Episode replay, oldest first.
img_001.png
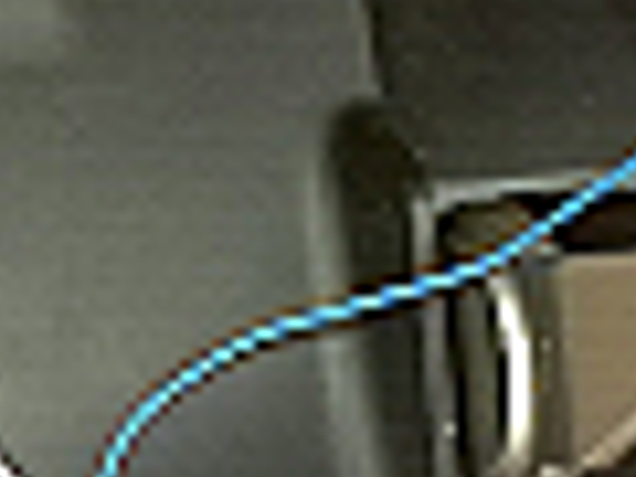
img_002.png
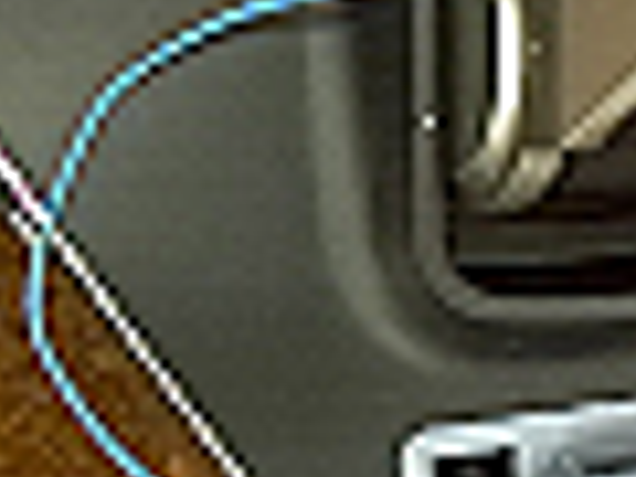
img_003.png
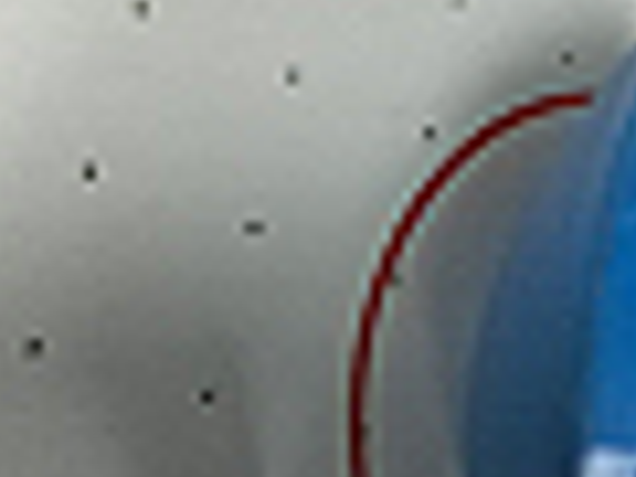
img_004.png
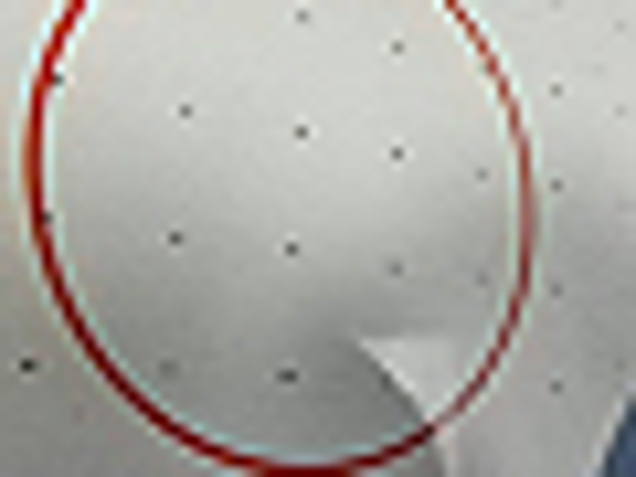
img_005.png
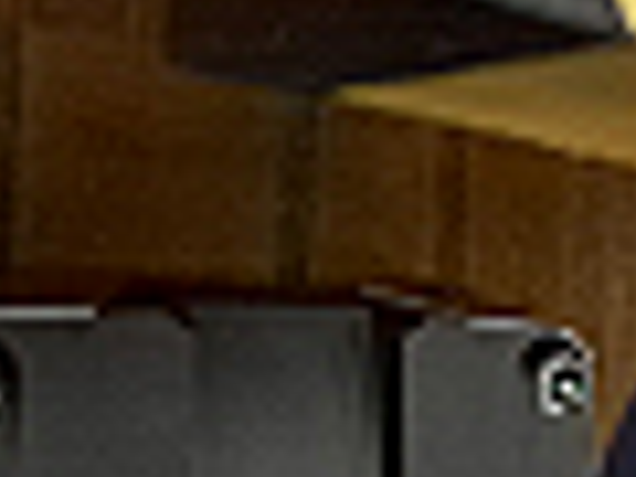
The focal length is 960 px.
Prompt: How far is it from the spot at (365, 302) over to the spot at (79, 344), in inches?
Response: 11.0 inches

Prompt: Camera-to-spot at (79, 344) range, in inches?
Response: 26.5 inches

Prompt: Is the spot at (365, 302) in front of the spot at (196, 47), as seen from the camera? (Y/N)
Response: N

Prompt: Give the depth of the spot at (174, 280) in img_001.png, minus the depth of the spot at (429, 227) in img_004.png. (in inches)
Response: 6.9 inches

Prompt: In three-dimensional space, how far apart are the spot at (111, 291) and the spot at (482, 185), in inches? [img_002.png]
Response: 5.7 inches

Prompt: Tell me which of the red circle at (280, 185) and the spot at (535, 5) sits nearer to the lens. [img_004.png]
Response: The red circle at (280, 185)

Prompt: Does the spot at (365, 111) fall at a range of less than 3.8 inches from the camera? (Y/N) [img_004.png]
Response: N

